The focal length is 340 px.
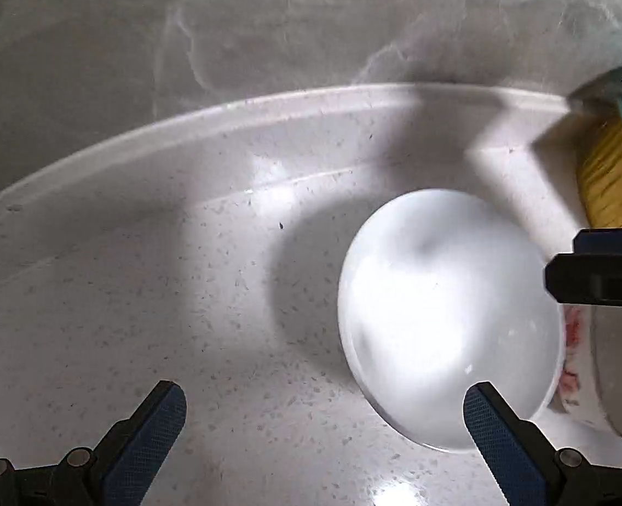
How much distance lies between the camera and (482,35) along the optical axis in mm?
163

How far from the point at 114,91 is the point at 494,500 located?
0.318m

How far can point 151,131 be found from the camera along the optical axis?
154 mm

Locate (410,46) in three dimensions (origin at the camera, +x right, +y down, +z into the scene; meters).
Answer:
(0.055, -0.121, 0.165)

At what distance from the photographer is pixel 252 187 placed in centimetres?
21.5

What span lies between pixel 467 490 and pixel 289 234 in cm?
20.1

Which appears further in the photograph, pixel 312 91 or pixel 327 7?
pixel 312 91

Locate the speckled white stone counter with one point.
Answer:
(171, 322)

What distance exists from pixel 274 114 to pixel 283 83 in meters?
0.018

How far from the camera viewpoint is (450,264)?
8.33 inches

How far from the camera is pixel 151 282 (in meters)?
0.187

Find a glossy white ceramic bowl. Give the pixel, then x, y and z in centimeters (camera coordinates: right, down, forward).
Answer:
(450,322), at (9.1, 4.3, 20.4)

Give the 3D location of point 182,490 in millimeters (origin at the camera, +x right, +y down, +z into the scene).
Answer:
(-73, 126, 142)

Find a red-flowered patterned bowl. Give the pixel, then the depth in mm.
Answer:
(604,371), 145 mm

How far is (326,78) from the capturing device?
171 mm

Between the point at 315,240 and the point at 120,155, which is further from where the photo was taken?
the point at 315,240

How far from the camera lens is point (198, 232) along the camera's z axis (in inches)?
7.96

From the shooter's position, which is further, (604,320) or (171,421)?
(604,320)

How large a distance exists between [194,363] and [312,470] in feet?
0.291

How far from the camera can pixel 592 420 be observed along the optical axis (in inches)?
5.88
